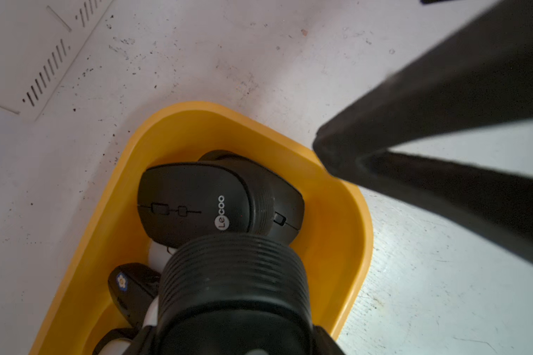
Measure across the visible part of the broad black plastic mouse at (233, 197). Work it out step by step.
Physical size ~ 12.2 cm
Edge pixels: (137, 201), (301, 195)
Size in the image = sqrt((301 - 137)**2 + (201 - 195)**2) = 164 px
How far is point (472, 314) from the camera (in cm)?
19.9
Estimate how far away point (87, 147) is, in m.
0.218
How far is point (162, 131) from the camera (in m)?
0.153
